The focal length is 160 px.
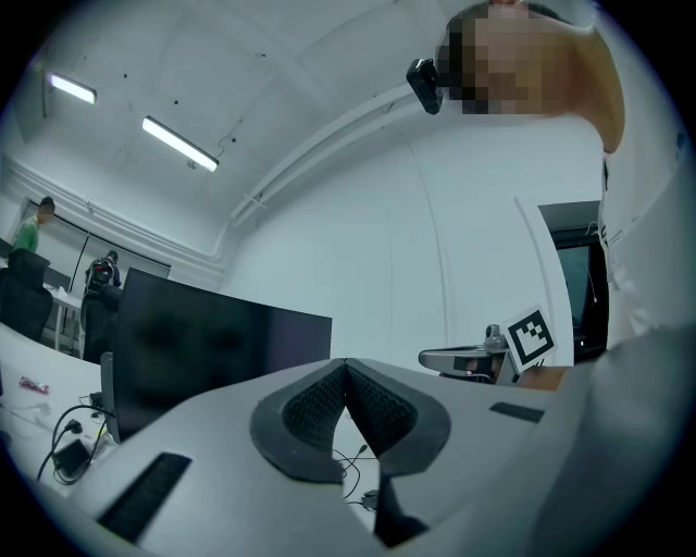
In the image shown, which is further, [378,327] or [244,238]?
[244,238]

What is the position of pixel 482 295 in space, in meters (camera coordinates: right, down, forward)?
(0.645, 0.083, 0.650)

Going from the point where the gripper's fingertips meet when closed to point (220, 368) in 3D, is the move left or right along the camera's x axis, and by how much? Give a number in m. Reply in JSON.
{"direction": "left", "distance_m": 0.288}

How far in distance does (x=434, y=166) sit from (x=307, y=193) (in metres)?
1.55

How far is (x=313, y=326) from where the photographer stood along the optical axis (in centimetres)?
54.3

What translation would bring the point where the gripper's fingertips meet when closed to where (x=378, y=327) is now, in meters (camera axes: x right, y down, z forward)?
(0.177, 0.236, 0.803)

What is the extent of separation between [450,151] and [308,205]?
155.0 centimetres

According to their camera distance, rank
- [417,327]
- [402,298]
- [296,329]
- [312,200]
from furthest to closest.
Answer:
1. [312,200]
2. [402,298]
3. [417,327]
4. [296,329]

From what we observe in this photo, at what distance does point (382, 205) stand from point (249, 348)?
1223 millimetres

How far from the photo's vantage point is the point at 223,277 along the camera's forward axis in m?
2.91

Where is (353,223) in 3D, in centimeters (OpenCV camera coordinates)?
(5.8, -44.3, 129.4)

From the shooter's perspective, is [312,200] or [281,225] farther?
[281,225]

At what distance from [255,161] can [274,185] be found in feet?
2.40

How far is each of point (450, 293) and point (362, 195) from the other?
42.24 inches

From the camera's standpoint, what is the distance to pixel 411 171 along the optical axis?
1119mm

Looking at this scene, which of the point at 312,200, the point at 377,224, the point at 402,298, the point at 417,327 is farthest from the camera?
the point at 312,200

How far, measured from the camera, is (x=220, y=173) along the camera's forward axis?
6.862 feet

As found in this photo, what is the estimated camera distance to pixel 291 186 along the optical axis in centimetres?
231.5

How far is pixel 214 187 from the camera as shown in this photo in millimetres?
2306

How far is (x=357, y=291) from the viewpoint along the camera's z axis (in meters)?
1.08

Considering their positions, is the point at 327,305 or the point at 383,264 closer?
the point at 383,264

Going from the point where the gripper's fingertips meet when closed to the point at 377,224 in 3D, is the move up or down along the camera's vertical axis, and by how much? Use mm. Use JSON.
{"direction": "up", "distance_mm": 441}

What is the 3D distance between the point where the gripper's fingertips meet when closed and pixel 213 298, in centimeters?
35.7

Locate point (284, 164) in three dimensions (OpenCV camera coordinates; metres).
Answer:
(-0.719, -1.307, 1.607)

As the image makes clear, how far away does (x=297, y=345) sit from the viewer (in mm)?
473

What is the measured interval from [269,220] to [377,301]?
2.36m

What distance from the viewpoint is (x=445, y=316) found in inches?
28.69
